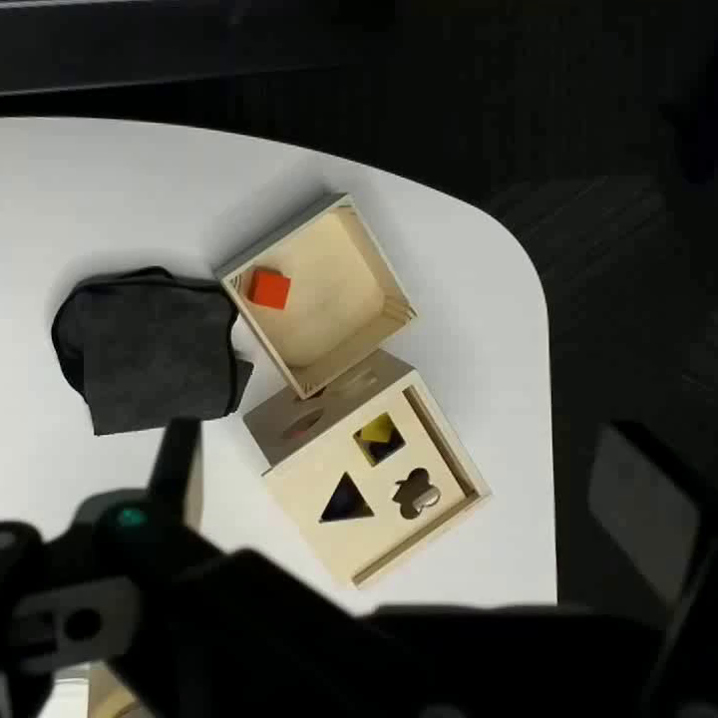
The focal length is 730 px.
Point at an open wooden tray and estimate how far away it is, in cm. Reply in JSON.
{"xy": [335, 290], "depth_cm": 69.3}
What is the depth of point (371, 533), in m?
0.615
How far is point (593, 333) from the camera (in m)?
1.606
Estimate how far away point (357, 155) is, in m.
1.417
